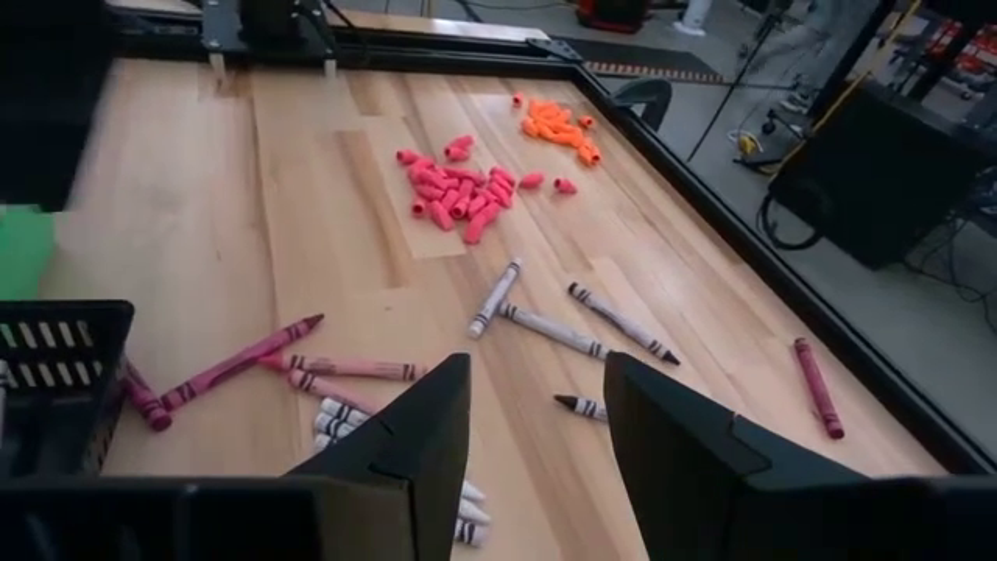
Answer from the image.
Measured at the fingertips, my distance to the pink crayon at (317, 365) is 20.0 cm.
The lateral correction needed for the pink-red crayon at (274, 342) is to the left.
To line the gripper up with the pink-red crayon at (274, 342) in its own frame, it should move 13.5 cm to the left and 7.4 cm down.
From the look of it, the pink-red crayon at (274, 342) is 28.0 cm from the camera.
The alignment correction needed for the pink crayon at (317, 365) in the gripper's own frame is 10.9 cm to the left and 8.3 cm down.
